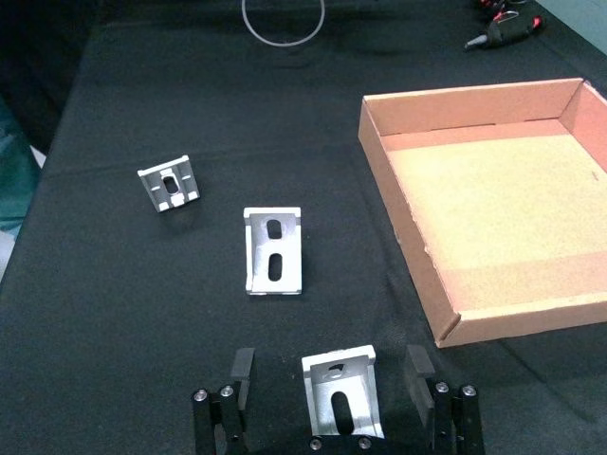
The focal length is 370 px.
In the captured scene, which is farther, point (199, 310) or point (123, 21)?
point (123, 21)

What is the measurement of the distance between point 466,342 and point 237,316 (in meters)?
0.138

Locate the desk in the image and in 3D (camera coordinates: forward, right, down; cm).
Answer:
(141, 313), at (23.2, -10.0, 5.3)

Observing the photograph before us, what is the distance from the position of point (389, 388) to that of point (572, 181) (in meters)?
0.240

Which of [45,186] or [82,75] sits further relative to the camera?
[82,75]

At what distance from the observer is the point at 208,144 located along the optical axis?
0.330 meters

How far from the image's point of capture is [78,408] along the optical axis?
0.650ft

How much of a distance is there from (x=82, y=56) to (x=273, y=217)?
1.156ft

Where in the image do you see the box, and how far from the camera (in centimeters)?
[404, 222], 24.8 centimeters

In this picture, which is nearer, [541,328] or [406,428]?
[406,428]

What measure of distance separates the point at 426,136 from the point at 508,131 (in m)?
0.080

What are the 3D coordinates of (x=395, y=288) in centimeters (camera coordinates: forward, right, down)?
(24.5, 6.1, 4.0)

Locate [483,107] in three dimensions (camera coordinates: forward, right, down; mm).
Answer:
(333, 162, -109)

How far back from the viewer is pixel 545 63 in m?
0.421

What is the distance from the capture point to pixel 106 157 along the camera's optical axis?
1.045 feet

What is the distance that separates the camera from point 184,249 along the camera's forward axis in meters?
0.261

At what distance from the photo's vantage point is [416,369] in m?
0.145

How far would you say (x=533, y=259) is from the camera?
0.260 meters

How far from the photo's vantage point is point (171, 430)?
19.2 centimetres
